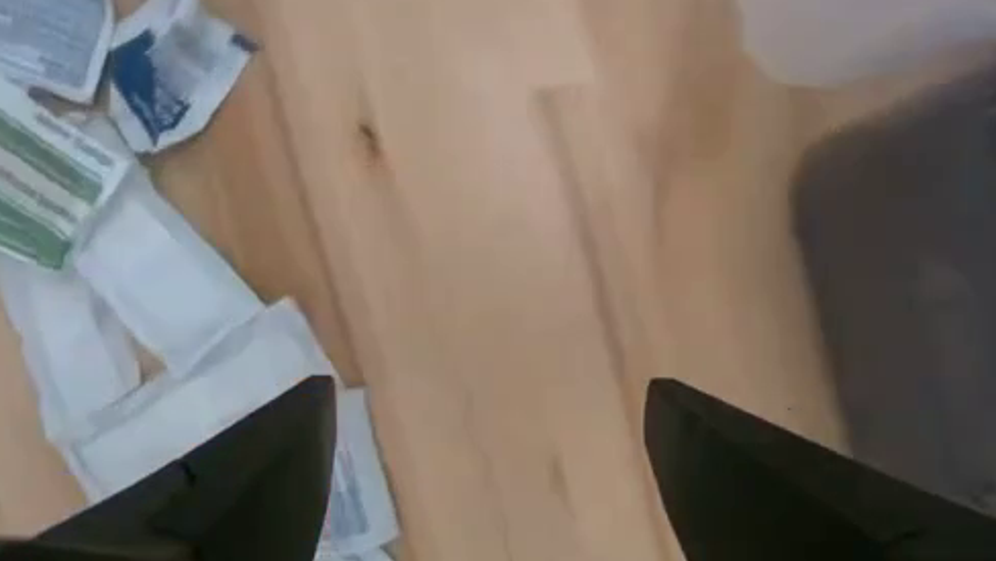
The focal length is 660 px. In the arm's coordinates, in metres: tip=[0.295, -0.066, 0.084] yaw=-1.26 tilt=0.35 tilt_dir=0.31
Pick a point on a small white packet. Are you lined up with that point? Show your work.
Small white packet: pixel (180, 54)
Spot straight below the gripper: (462, 347)
Offset right in the picture ≈ -0.086 m
Offset up in the picture ≈ 0.089 m
Picture right, in the arm's axes = (cos(yaw), sin(yaw)) = (cos(-1.26), sin(-1.26)) = (0.306, -0.952)
Picture up, in the arm's axes = (-sin(yaw), cos(yaw)) = (0.952, 0.306)
Move = offset right × picture right + offset up × picture up = -0.086 × (0.306, -0.952) + 0.089 × (0.952, 0.306) = (0.058, 0.109) m
Goal = tip + move = (0.295, -0.066) + (0.058, 0.109) = (0.353, 0.043) m
Distance to move = √(0.058² + 0.109²) = 0.123 m
Lined up (within 0.02 m)? 0.123 ≥ 0.02, so no
